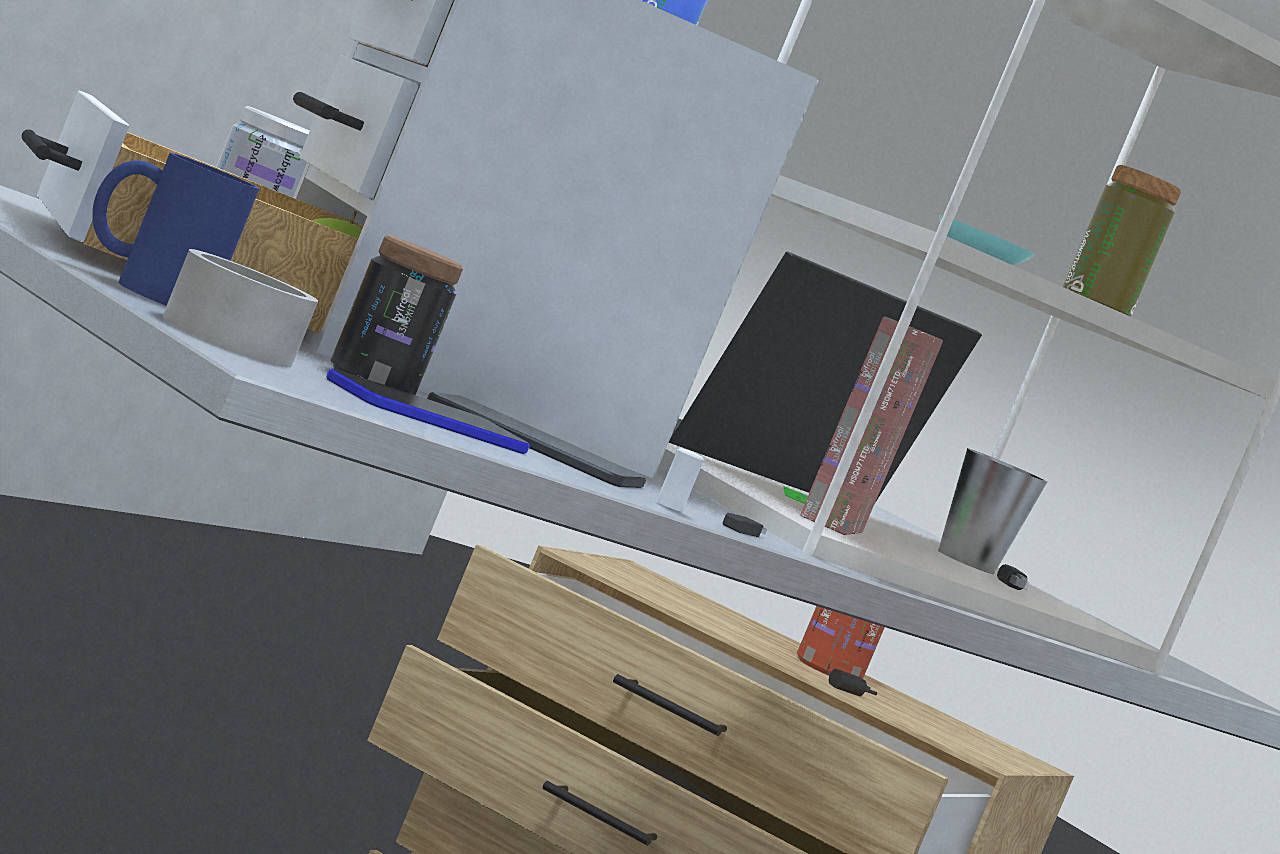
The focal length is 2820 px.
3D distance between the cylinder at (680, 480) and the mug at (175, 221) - 0.4 m.
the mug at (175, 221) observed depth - 2.0 m.
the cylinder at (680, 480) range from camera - 2.0 m.
